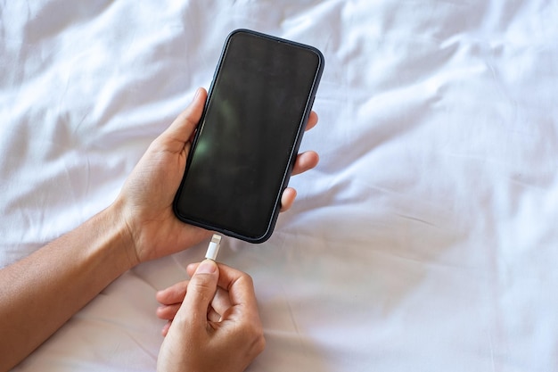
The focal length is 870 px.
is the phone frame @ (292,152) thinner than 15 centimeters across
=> Yes.
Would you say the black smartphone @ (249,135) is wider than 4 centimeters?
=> Yes.
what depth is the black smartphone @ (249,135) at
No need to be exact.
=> Its depth is about 0.64 meters.
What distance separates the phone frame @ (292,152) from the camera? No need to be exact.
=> Its depth is about 0.63 meters.
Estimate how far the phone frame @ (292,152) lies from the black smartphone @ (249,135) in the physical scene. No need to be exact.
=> Approximately 0.03 meters.
